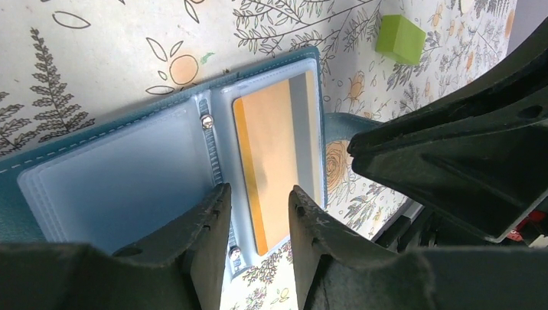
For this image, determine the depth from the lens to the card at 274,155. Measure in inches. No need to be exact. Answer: About 6 in from the camera.
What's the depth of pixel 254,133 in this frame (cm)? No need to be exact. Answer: It's roughly 15 cm from the lens.
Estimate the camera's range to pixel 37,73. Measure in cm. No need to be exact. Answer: It's 9 cm away.
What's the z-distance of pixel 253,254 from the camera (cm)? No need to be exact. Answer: About 17 cm.
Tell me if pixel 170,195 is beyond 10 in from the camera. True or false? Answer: false
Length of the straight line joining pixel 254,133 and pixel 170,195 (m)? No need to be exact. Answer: Estimated: 0.05 m.
